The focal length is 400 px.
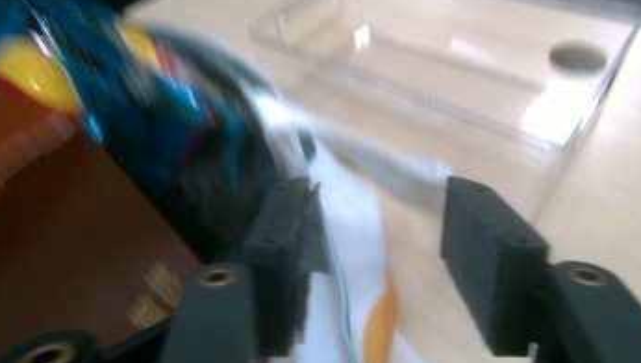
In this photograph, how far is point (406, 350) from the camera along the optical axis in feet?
0.73

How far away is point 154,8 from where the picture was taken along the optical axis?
1.795ft

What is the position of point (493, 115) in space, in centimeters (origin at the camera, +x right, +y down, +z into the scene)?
(14.4, -5.5, 32.7)

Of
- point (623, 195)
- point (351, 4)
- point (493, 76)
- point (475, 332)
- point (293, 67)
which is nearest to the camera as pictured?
point (475, 332)

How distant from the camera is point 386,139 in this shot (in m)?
0.33

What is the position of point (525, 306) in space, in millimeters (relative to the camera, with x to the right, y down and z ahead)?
(37, 22, 70)

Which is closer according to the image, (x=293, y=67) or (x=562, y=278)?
(x=562, y=278)

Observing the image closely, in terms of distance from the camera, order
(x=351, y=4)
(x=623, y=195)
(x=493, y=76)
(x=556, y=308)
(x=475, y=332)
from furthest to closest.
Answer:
(x=351, y=4), (x=493, y=76), (x=623, y=195), (x=475, y=332), (x=556, y=308)

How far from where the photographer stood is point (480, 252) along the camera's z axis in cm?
7.6

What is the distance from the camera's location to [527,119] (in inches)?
12.56

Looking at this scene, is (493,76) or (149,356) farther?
(493,76)

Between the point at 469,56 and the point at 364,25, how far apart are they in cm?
12.6

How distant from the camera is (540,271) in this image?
68 millimetres

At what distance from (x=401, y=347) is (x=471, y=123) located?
19.0cm

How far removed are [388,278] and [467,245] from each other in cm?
17.5

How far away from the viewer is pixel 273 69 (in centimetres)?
41.7

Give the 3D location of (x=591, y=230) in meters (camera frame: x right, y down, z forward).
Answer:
(0.176, 0.032, 0.250)

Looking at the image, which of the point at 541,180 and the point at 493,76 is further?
the point at 493,76

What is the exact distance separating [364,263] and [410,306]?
38mm

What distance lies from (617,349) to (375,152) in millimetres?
267

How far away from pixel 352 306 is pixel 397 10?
1.139 ft

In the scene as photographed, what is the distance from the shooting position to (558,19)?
392 millimetres

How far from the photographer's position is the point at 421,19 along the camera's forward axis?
1.411ft
